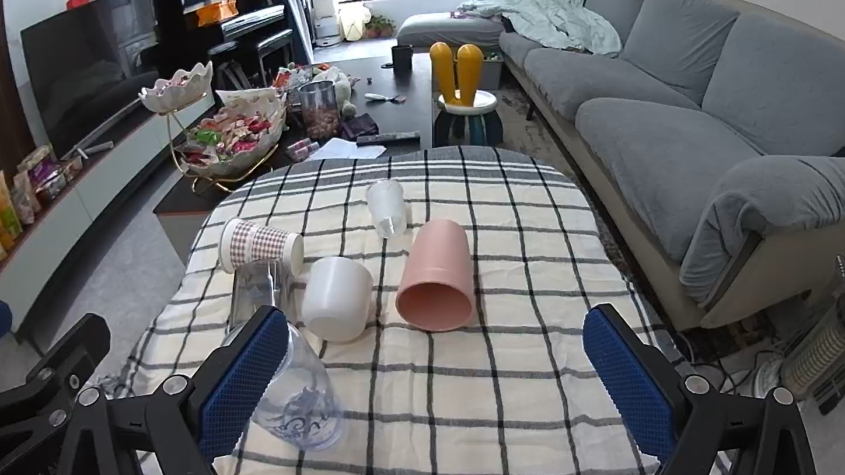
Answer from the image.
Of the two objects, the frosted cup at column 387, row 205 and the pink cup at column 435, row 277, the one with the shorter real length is the frosted cup.
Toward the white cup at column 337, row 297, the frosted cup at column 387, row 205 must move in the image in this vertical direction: down.
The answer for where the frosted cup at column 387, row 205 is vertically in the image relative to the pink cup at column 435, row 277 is up.
